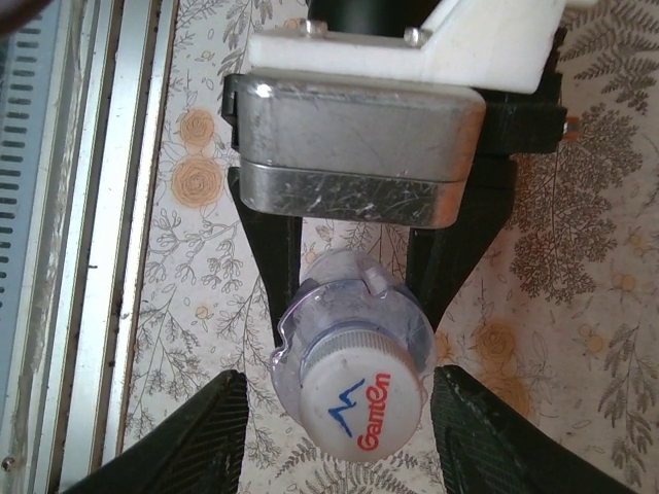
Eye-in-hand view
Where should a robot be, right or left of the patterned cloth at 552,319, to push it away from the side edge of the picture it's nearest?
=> right
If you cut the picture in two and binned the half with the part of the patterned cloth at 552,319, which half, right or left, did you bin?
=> right
